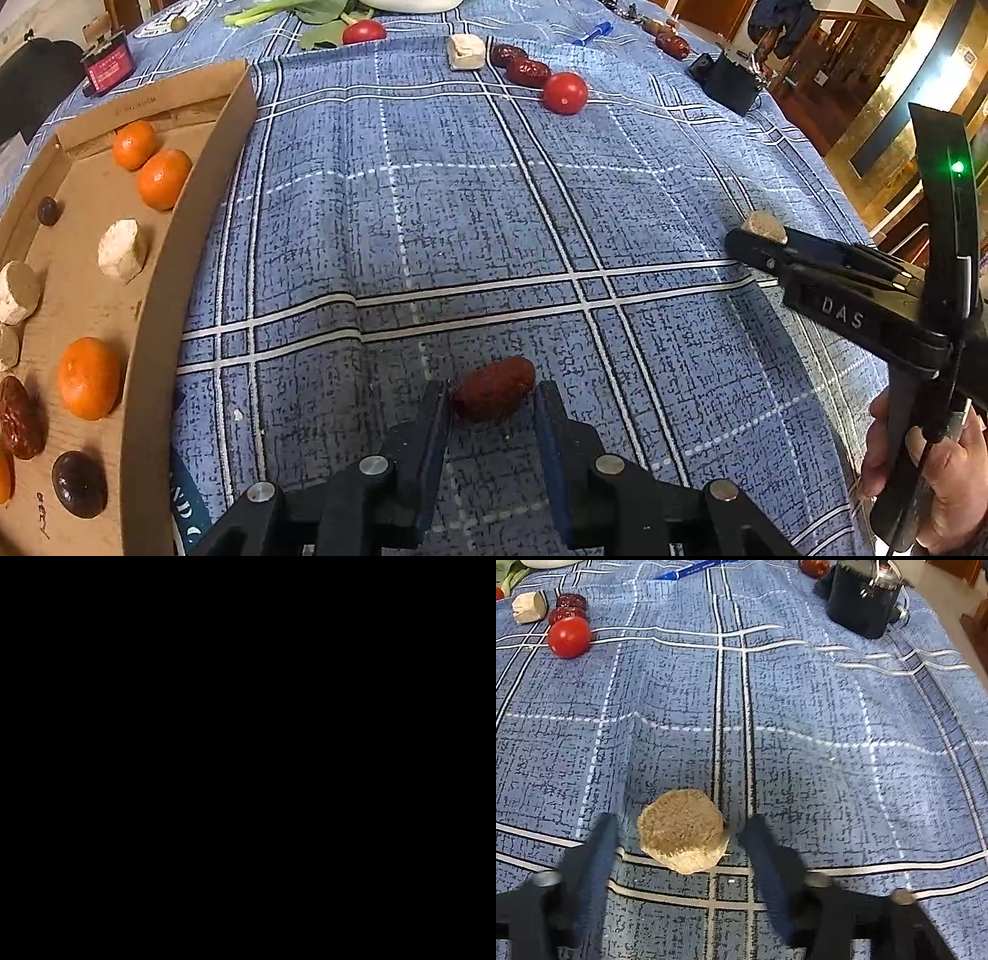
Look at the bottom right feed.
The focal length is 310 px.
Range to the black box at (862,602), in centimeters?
19.9 cm from the camera.
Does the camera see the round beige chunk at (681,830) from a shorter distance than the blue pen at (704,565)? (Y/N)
Y
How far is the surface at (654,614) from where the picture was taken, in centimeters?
I'd estimate 21.0 cm.
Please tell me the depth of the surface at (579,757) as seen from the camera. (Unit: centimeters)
Roughly 13.7 cm from the viewpoint.
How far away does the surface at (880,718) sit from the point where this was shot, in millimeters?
Maybe 174 mm.
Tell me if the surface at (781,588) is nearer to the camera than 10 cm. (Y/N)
N
